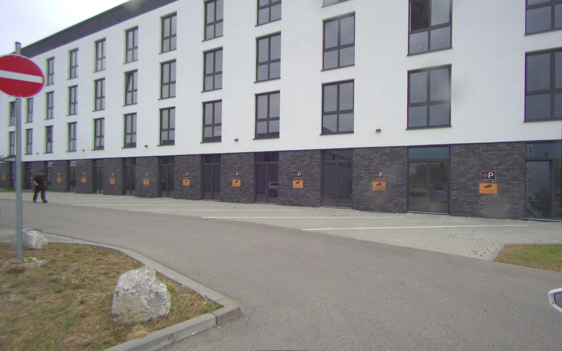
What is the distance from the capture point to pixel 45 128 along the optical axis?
93.0 feet

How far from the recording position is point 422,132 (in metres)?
12.5

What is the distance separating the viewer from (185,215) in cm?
1074

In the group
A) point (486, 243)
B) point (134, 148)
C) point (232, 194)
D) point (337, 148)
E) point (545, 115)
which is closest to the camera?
point (486, 243)

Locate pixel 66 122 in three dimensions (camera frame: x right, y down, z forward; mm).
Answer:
(-19783, -4865, 26327)

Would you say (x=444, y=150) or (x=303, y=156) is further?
(x=303, y=156)

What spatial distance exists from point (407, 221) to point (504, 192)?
4.74 metres

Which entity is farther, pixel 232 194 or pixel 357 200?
pixel 232 194

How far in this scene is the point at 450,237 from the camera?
711cm

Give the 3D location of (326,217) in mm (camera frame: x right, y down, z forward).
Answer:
(1576, 1396, 10429)

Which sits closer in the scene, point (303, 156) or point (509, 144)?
point (509, 144)

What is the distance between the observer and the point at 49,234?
7.20 metres

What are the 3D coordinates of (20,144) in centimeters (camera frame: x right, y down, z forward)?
(-2773, -332, 3042)

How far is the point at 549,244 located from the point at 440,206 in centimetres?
601

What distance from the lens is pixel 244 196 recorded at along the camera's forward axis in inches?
663

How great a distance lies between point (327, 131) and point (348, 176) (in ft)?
7.84

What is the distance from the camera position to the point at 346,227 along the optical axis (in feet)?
27.7

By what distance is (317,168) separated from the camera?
1476 centimetres

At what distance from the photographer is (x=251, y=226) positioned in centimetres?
848

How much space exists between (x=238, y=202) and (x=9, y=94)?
1231cm

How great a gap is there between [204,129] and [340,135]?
30.6 ft

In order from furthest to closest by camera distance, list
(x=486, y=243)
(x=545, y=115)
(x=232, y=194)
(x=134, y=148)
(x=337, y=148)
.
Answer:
(x=134, y=148), (x=232, y=194), (x=337, y=148), (x=545, y=115), (x=486, y=243)

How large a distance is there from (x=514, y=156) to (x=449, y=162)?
2.16 meters
